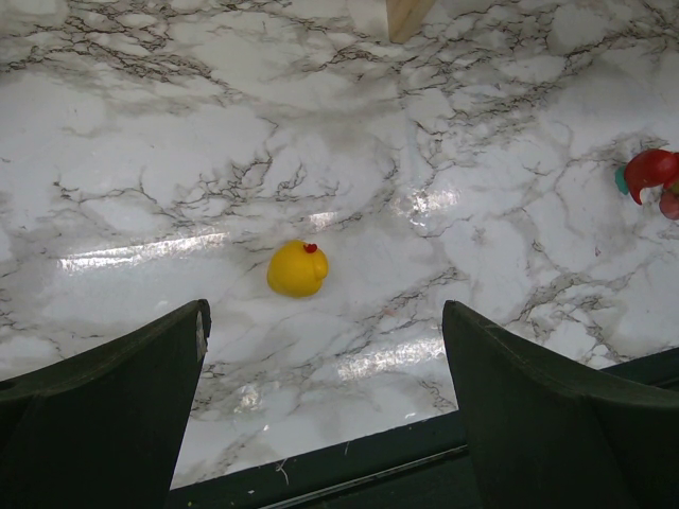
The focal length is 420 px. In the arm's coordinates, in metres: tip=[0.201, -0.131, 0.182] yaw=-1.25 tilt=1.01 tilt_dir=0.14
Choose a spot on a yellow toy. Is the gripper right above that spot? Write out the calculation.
Yellow toy: at (298, 269)
Going straight down, the gripper lands at: (272, 309)
Offset right in the image ~ 0.011 m
Offset up in the image ~ 0.026 m
Image right, in the arm's axes = (cos(yaw), sin(yaw)) = (cos(-1.25), sin(-1.25)) = (0.315, -0.949)
Image up, in the arm's axes = (-sin(yaw), cos(yaw)) = (0.949, 0.315)
Move = offset right * image right + offset up * image up = 0.011 * (0.315, -0.949) + 0.026 * (0.949, 0.315) = (0.028, -0.002) m
New position = tip + move = (0.201, -0.131) + (0.028, -0.002) = (0.229, -0.133) m
Length of the move = sqrt(0.028**2 + (-0.002)**2) = 0.028 m
Lined up (within 0.02 m)? 0.028 >= 0.02, so no
